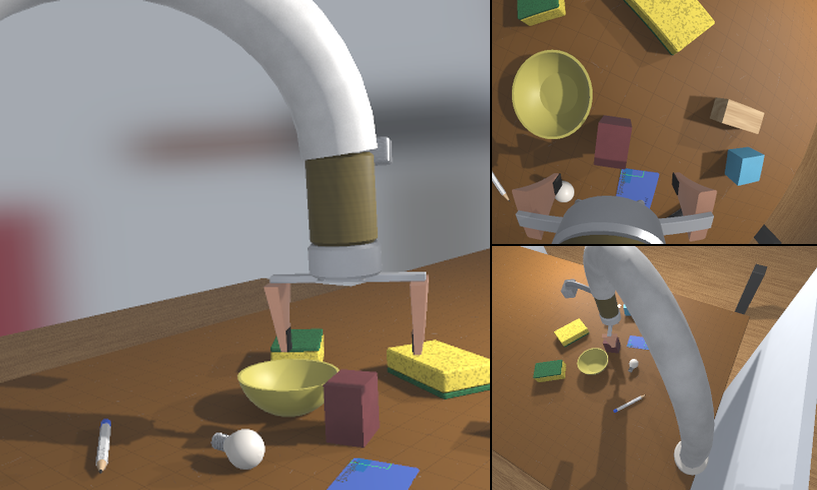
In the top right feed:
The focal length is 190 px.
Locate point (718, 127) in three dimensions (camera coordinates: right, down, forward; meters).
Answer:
(0.093, 0.009, 0.261)

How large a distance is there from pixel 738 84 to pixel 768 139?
11.4cm

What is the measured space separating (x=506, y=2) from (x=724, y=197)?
472 mm

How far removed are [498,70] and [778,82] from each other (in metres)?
0.444

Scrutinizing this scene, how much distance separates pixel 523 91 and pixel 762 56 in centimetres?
35.0

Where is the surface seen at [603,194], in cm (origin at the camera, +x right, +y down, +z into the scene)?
(-7.1, 10.7, 25.3)

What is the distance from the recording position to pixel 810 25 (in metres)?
0.266

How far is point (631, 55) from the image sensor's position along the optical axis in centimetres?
22.4

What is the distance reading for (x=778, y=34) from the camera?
0.834ft

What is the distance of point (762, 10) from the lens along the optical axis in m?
0.243

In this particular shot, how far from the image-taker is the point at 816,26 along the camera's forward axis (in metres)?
0.269

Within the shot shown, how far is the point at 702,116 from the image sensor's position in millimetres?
254

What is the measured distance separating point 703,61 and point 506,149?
31.6cm

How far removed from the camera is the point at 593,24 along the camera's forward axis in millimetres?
209

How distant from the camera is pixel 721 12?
0.232 m

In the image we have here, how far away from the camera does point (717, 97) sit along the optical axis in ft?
0.808

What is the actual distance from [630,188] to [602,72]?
16.4 centimetres

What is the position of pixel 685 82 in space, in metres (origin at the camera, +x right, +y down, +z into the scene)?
(0.041, -0.051, 0.242)
